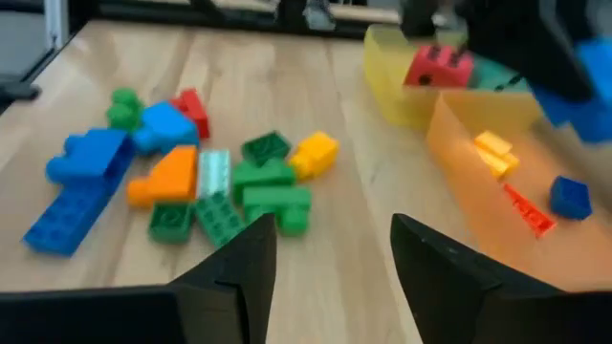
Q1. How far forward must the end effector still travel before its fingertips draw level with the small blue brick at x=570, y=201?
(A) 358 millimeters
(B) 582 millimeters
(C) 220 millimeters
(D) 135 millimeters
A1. (C) 220 millimeters

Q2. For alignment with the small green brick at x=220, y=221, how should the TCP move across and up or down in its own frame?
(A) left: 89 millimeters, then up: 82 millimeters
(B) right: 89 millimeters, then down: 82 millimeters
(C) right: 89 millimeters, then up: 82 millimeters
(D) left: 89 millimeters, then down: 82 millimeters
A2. (D) left: 89 millimeters, then down: 82 millimeters

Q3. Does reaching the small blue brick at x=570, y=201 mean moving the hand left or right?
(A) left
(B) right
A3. (B) right

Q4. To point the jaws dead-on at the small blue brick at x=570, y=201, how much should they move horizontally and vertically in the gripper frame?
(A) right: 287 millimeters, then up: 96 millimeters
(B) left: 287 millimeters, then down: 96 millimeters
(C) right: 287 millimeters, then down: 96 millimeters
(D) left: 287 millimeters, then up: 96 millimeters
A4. (C) right: 287 millimeters, then down: 96 millimeters

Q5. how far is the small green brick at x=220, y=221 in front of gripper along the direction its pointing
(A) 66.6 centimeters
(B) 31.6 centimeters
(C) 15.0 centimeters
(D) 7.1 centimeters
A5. (C) 15.0 centimeters

